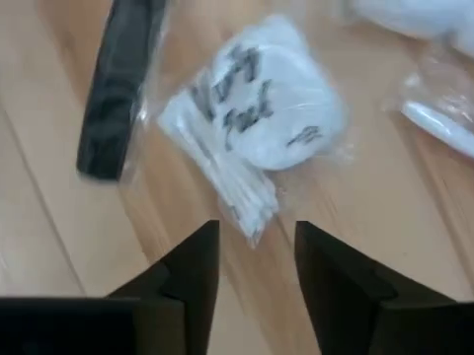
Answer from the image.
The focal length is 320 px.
The hand-frame displacement from the fingertips to the red toothbrush at pixel (464, 138) is 10.7cm to the right, 1.9cm up and 6.0cm forward.
